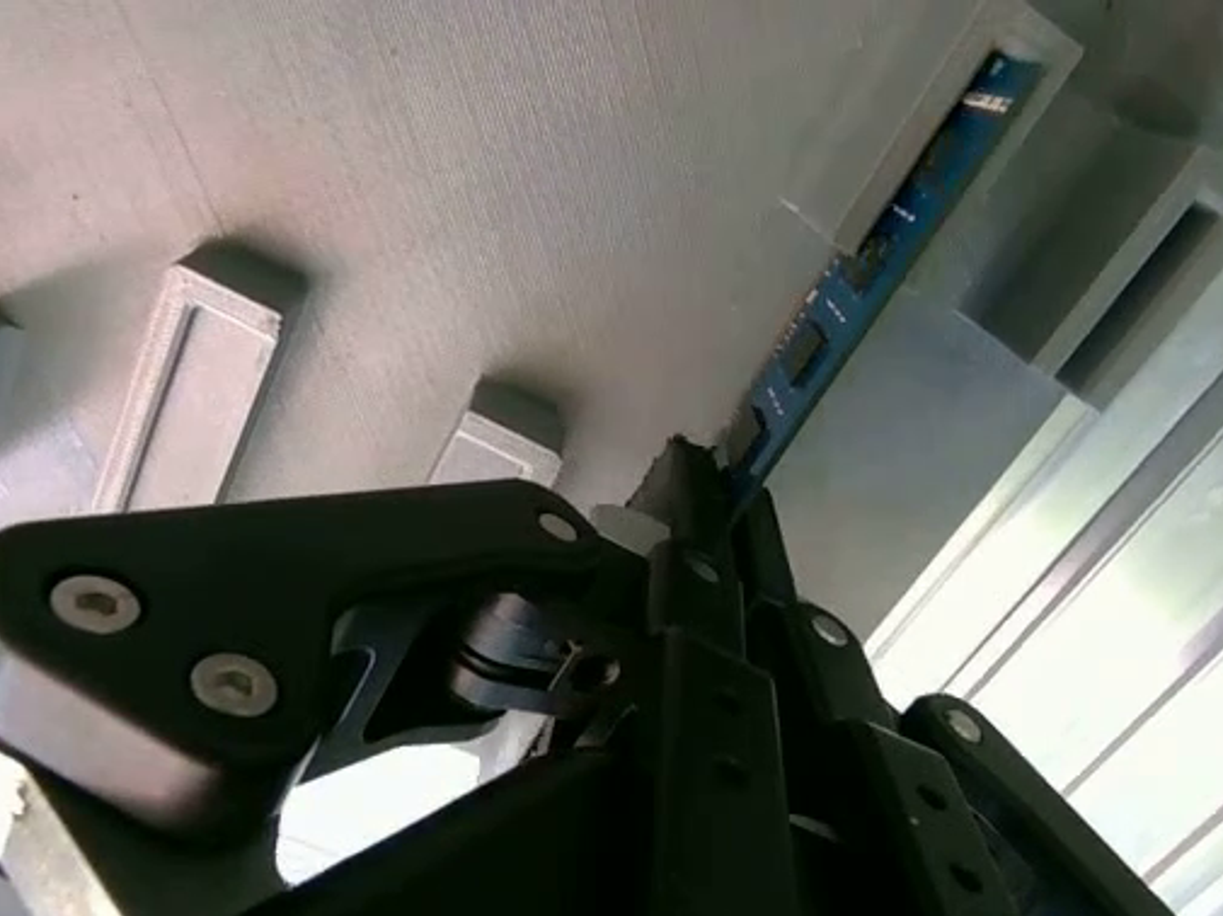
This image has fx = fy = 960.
What's the span of the blue board along its longest direction? No need to be exact. -> 69 millimetres.
camera to the blue board distance pls
No need to be exact. -> 135 millimetres.
